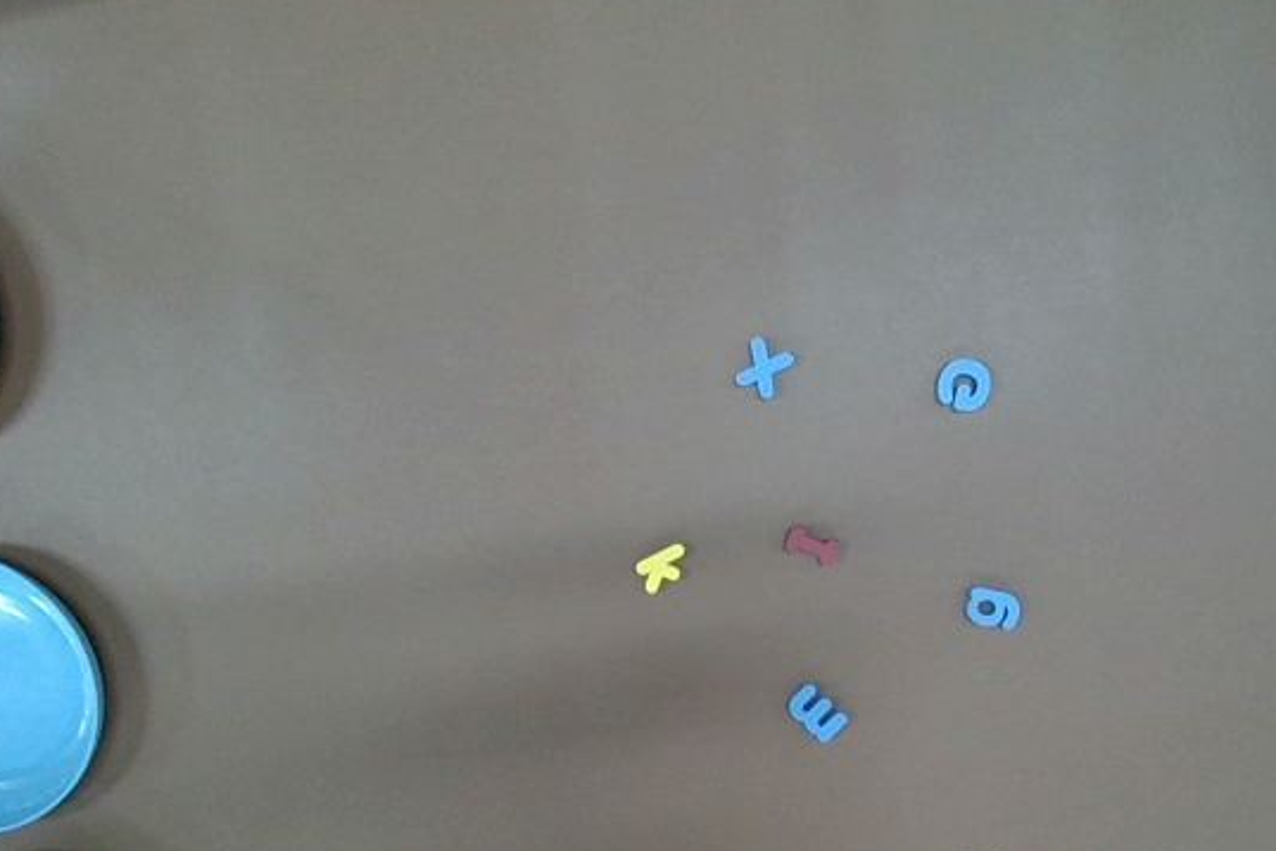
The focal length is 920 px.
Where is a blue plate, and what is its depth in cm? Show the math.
Location: (43, 692)
Endpoints: (43, 588), (43, 814)
Size in the image = 814 - 588 = 226 px
True size: about 15.5 cm
Distance = focal length * true size / size in the image = 920 * 15.5 / 226 = 63.1 cm
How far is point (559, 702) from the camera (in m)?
0.61
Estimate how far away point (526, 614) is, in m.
0.60
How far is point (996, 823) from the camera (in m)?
0.60
